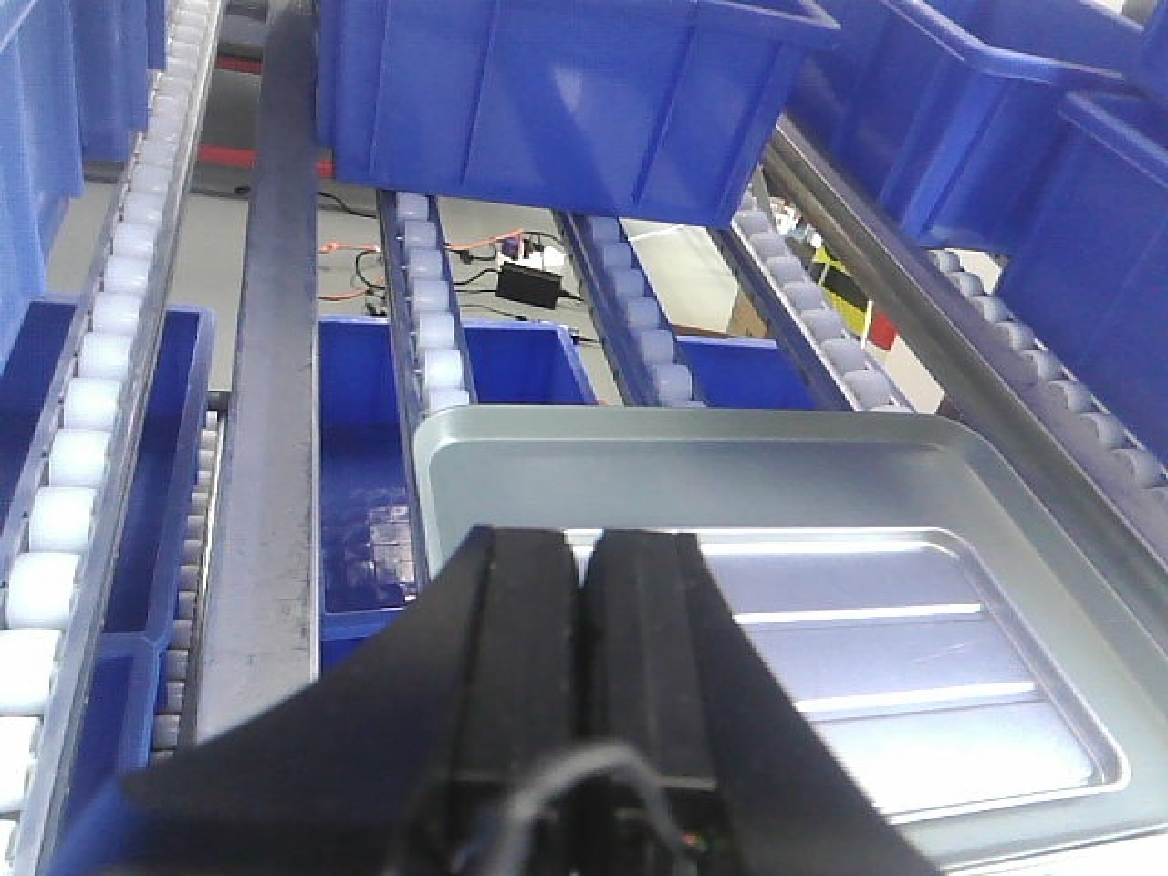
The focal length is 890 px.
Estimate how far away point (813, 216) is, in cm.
83.3
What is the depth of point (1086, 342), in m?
0.641
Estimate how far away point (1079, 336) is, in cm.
64.6
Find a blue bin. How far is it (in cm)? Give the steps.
Position in the image: (610, 108)
Endpoints: (320, 112), (778, 112)
Apparent size = 778 - 320 = 458 px
Actual size ≈ 32.8 cm
Depth = focal length × actual size / apparent size = 890 × 32.8 / 458 = 63.7 cm
